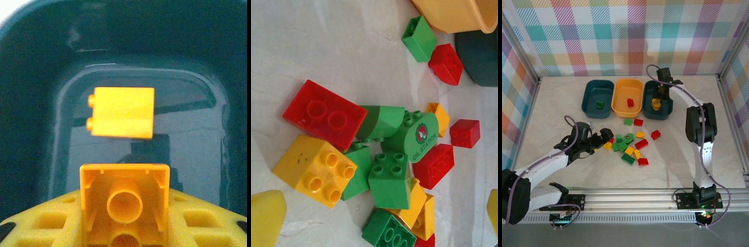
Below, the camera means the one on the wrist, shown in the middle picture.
**The yellow brick at (315, 169) is how far from the green brick at (389, 180)? Give it in cm. Answer in JSON.**
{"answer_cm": 6.8}

**How far does the green brick at (389, 180) lie from the point of view of this shot? Give it in cm. Answer in JSON.**
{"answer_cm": 16.3}

**How far away does the red brick at (324, 114) sit from the point where this was shot? Give it in cm. Answer in JSON.**
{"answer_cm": 14.0}

**How long would a straight line from the spot at (262, 26) to the red brick at (324, 114) be? Give it in cm. Answer in JSON.**
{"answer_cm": 6.6}

**what depth is the spot at (382, 225) at
Give it in cm. Answer in JSON.**
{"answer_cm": 18.7}

**Find the depth of the yellow brick at (315, 169). Give it in cm. Answer in JSON.**
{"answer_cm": 11.7}

**Is the spot at (264, 62) nearer to the camera than the spot at (469, 139), or the other way round? Answer in JSON.**
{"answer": "spot at (264, 62)"}

